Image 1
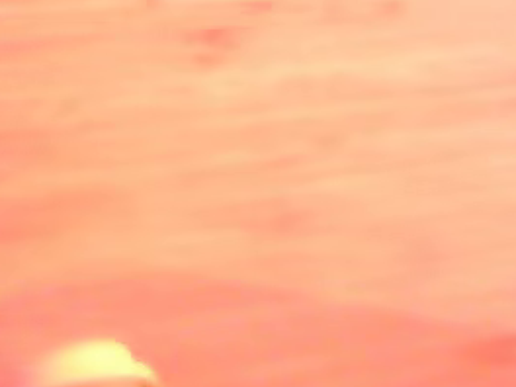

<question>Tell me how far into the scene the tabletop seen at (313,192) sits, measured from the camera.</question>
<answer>9.8 inches.</answer>
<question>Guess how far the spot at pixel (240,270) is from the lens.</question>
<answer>8.8 inches.</answer>
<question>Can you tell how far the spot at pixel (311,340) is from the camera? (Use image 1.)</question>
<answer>8.4 inches.</answer>
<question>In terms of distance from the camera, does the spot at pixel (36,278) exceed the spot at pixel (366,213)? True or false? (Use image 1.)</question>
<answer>False.</answer>
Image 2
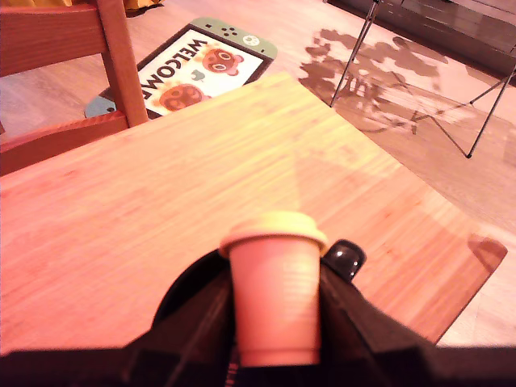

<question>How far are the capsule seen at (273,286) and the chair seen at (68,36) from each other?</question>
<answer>15.5 inches.</answer>
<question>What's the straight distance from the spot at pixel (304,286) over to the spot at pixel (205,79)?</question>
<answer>58.7 inches.</answer>
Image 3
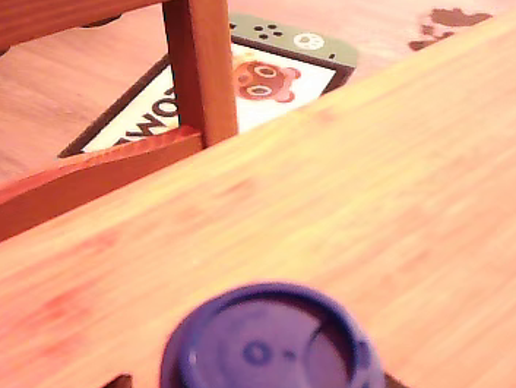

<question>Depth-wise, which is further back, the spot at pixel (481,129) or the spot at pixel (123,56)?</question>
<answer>The spot at pixel (123,56).</answer>
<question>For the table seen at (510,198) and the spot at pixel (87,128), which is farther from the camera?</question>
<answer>The spot at pixel (87,128).</answer>
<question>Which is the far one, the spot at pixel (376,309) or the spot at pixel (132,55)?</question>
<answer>The spot at pixel (132,55).</answer>
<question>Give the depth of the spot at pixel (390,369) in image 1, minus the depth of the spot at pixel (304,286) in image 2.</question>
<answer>4.3 inches.</answer>
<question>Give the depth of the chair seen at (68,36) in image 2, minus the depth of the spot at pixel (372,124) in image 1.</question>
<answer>4.2 inches.</answer>
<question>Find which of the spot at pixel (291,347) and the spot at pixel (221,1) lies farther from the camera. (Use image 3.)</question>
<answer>The spot at pixel (221,1).</answer>
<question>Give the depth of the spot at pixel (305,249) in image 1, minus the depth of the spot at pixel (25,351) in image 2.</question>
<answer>7.0 inches.</answer>
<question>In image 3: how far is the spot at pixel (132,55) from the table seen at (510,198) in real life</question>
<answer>61.2 inches.</answer>
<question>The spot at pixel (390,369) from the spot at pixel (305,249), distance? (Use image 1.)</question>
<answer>1.5 inches.</answer>
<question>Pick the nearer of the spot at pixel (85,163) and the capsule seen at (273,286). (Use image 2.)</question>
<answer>The capsule seen at (273,286).</answer>
